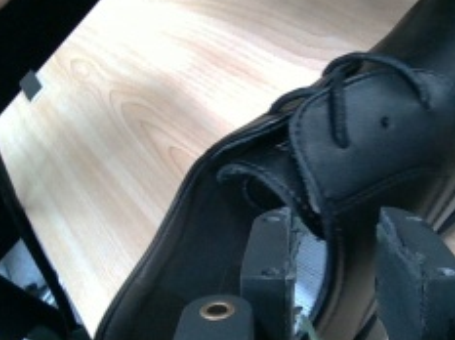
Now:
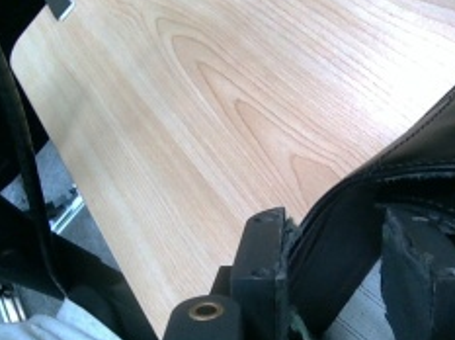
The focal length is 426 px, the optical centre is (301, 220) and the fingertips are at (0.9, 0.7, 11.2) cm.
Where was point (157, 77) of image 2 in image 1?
[108, 136]
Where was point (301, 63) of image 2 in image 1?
[220, 113]
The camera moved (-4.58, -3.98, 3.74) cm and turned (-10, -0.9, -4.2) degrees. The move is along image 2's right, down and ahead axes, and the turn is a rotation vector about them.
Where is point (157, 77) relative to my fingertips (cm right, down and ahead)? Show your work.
Match in image 1: (108, 136)
Lens distortion: small
Without the rotation = (108, 136) rotated by (10, 0.9, 4.2) degrees = (115, 41)
Parallax in x = 115 - 157 = -42 px
Pixels from centre = 115 - 301 = -186 px
Depth = (focal length · move right - pixels from centre · move ahead) / parallax = (426 · (-4.58) - (-186) · 3.74) / (-42) = (-1951.08 - (-695.64)) / (-42) = -1255.44 / (-42) = 29.9 cm
Right of the camera ≈ -10.2 cm
Down from the camera ≈ -10.1 cm
From the fingertips = (right, down, depth) - fingertips = (-10.2, -10.1, 29.9) - (0.9, 0.7, 11.2) = (-11.1, -10.8, 18.7) cm
Would the fingertips close on that exact spot? no
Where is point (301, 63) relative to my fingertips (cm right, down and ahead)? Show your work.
Match in image 1: (220, 113)
Lens distortion: small
Without the rotation = (220, 113) rotated by (10, 0.9, 4.2) degrees = (233, 24)
Parallax in x = 233 - 301 = -68 px
Pixels from centre = 233 - 301 = -68 px
Depth = (focal length · move right - pixels from centre · move ahead) / parallax = (426 · (-4.58) - (-68) · 3.74) / (-68) = (-1951.08 - (-254.32)) / (-68) = -1696.76 / (-68) = 25.0 cm
Right of the camera = (x - centre x) · depth / focal length = (301 - 301) · 25.0 / 426 = 0.0 cm
Down from the camera = (y - centre y) · depth / focal length = (63 - 220) · 25.0 / 426 = -9.2 cm
From the fingertips = (right, down, depth) - fingertips = (0.0, -9.2, 25.0) - (0.9, 0.7, 11.2) = (-0.9, -9.9, 13.8) cm
Would the fingertips close on that exact spot? no
